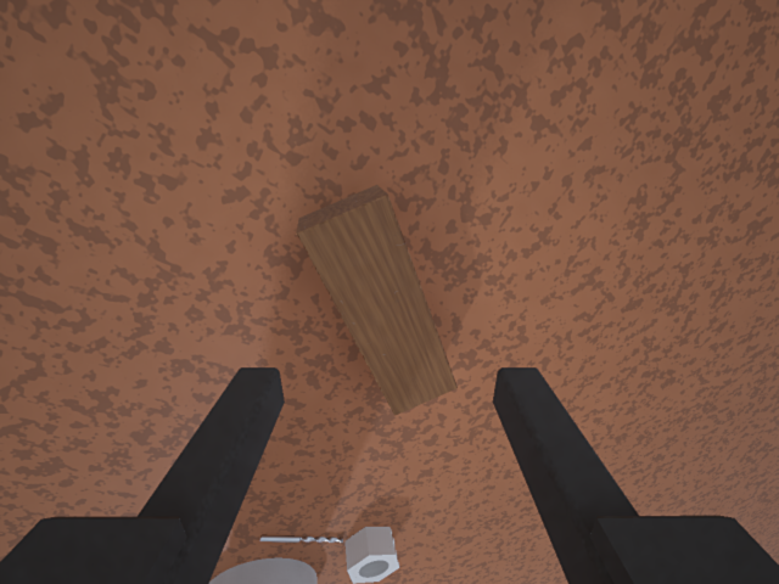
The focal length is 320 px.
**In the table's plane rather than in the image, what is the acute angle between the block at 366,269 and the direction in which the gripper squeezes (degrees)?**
70 degrees

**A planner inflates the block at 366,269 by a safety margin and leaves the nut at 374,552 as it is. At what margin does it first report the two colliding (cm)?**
14.9 centimeters

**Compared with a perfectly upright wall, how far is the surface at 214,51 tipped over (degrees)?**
90 degrees

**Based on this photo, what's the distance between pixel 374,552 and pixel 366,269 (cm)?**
23.8 centimeters

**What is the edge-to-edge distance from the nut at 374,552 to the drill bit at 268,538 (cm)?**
0.5 centimeters

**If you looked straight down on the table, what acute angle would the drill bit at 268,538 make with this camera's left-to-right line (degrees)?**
25 degrees

